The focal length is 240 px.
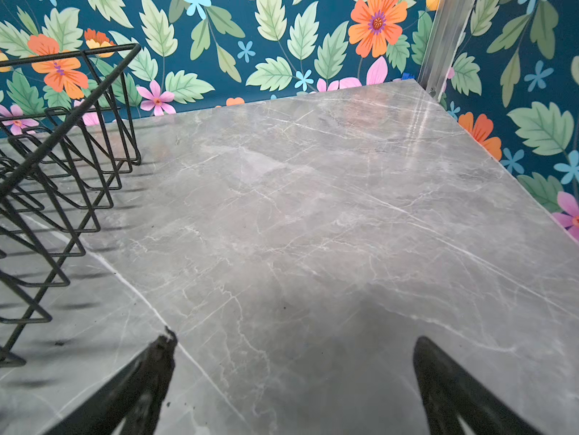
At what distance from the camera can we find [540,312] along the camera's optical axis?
16.9 cm

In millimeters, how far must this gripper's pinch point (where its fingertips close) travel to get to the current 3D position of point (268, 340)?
86

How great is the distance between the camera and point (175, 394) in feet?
0.52

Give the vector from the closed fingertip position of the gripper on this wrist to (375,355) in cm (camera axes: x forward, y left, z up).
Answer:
(6.6, -5.7, -3.7)

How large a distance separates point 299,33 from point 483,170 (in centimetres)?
30.9

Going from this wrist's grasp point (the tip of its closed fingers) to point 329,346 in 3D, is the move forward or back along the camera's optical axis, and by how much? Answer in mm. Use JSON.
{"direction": "forward", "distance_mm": 72}

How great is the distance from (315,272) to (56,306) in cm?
21.6

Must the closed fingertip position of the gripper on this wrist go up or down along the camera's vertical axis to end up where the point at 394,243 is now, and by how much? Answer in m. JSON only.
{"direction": "up", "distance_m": 0.027}

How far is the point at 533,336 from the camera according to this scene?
0.16 m

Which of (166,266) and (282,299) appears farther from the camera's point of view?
(166,266)

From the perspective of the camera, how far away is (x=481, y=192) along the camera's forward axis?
23.7cm

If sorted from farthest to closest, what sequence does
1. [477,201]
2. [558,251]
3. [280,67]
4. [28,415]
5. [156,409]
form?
[280,67] → [477,201] → [558,251] → [28,415] → [156,409]

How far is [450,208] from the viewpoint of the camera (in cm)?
23.0

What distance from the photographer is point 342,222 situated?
22.9 centimetres

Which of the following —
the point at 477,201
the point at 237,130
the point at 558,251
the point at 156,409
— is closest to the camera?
the point at 156,409

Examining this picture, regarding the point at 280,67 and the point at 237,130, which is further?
the point at 280,67

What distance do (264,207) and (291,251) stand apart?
57mm

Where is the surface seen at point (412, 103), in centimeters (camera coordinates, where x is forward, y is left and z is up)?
(34.7, -17.8, 15.5)

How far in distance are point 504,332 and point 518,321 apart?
0.048ft

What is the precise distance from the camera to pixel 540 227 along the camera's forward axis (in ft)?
0.69

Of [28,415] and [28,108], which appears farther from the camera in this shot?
[28,108]

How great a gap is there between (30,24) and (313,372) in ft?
1.77

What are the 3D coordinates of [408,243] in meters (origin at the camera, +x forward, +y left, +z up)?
(0.211, -0.103, -0.020)

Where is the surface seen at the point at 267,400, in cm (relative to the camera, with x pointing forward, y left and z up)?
(15.3, 1.3, -10.5)

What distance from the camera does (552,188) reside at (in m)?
0.27

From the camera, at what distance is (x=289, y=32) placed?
0.36 meters

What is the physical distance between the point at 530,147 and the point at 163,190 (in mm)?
432
